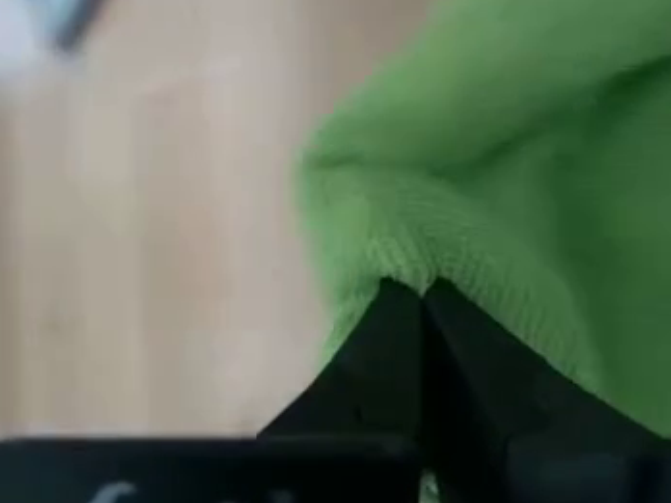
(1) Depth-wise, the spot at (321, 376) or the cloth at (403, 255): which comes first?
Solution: the spot at (321, 376)
